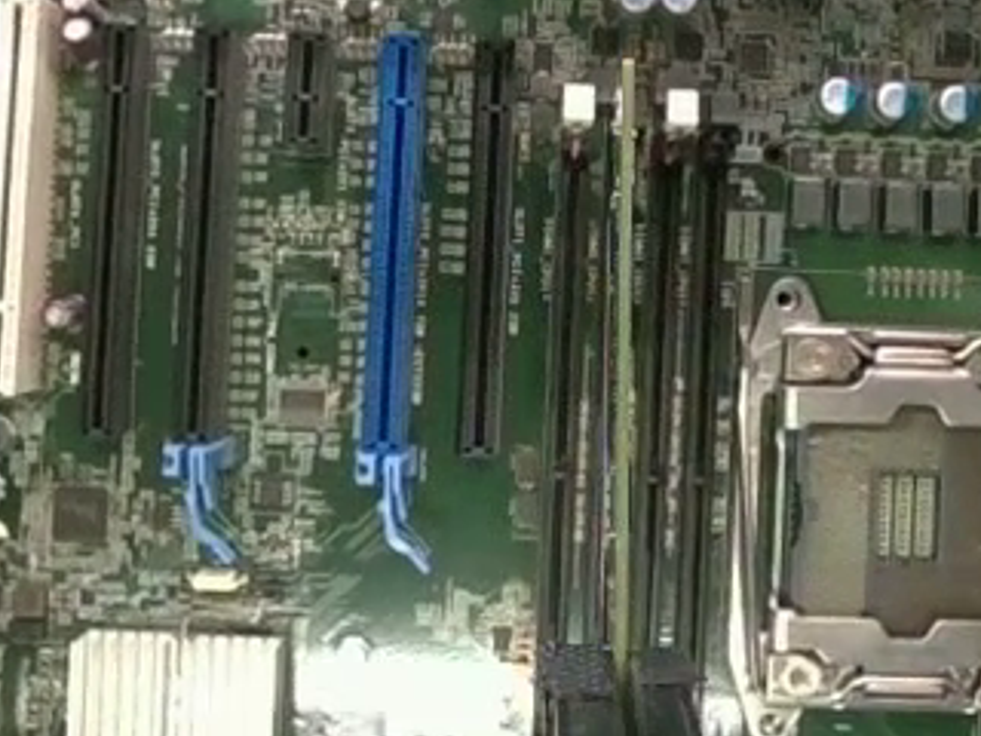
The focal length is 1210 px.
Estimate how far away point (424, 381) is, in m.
0.267
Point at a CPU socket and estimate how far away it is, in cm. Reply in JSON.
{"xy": [912, 575], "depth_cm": 26.5}
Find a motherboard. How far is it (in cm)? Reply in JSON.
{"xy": [433, 274], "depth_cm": 26.8}
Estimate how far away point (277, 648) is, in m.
0.260
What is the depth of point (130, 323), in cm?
26.5
